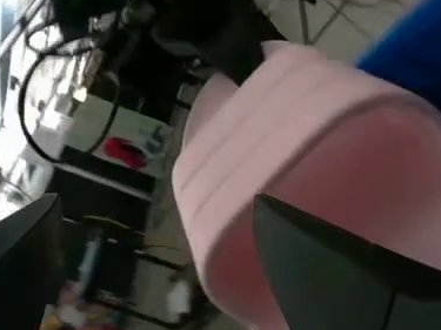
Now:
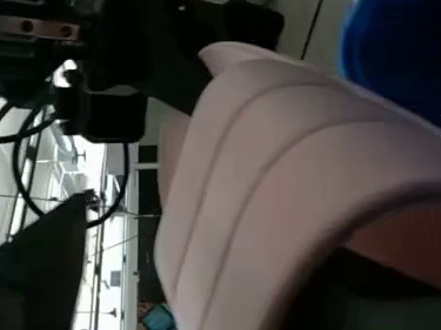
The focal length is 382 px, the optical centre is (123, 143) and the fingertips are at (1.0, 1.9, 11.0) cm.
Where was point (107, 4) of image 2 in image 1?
out of view
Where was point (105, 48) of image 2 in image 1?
[185, 10]
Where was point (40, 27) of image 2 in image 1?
out of view
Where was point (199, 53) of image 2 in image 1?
[262, 42]
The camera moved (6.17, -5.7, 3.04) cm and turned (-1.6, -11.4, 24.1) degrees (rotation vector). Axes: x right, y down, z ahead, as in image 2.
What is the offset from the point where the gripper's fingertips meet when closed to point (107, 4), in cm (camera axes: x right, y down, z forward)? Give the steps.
Match in image 1: out of view, so can't triangulate
Estimated depth ≈ 18.8 cm
Right of the camera = (x − centre x) × depth / focal length = (107 − 123) × 18.8 / 382 = -0.8 cm
Down from the camera = (y − centre y) × depth / focal length = (4 − 143) × 18.8 / 382 = -6.8 cm
From the fingertips = (right, down, depth) − fingertips = (-0.8, -6.8, 18.8) − (1.0, 1.9, 11.0) = (-1.8, -8.7, 7.8) cm
Is that point where the fingertips would close? no
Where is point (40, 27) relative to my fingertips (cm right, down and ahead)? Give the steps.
Match in image 1: out of view, so can't triangulate
Estimated depth ≈ 18.5 cm
Right of the camera = (x − centre x) × depth / focal length = (40 − 123) × 18.5 / 382 = -4.0 cm
Down from the camera = (y − centre y) × depth / focal length = (27 − 143) × 18.5 / 382 = -5.6 cm
From the fingertips = (right, down, depth) − fingertips = (-4.0, -5.6, 18.5) − (1.0, 1.9, 11.0) = (-5.0, -7.5, 7.5) cm
Is that point where the fingertips would close? no
